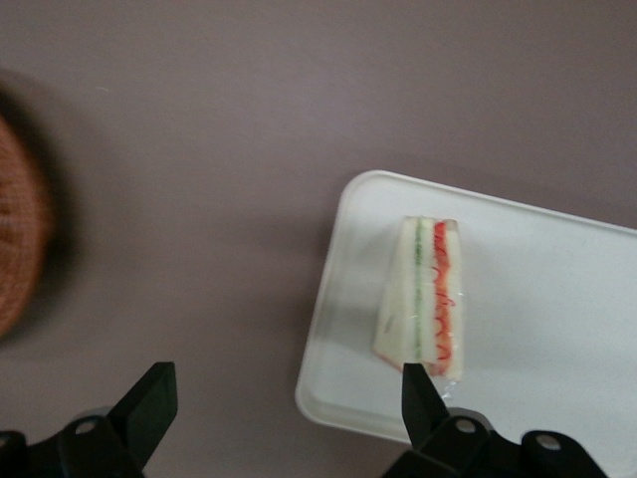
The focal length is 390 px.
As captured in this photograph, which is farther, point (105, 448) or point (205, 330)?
point (205, 330)

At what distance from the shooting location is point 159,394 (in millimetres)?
134

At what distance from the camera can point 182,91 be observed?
0.349 m

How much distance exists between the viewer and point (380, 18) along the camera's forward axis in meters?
0.329

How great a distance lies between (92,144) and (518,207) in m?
0.403

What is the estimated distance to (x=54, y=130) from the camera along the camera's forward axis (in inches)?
14.20

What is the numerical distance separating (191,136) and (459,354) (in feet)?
0.973

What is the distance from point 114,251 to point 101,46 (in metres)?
0.189

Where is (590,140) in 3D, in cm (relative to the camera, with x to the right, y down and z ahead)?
(23.9, -9.2, 34.0)

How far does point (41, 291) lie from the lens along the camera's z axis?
0.394 m

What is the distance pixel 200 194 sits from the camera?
36.8 cm

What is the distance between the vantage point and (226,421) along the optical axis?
41.8cm

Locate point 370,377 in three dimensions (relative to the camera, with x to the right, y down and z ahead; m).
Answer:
(0.051, 0.137, 0.396)

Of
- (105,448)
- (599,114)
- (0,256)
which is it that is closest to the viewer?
(105,448)

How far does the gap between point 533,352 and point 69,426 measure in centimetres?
40.0

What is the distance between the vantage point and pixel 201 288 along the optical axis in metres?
0.388

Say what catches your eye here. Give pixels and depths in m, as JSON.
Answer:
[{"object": "tray", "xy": [557, 300], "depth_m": 0.371}, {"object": "sandwich", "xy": [427, 300], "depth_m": 0.308}]
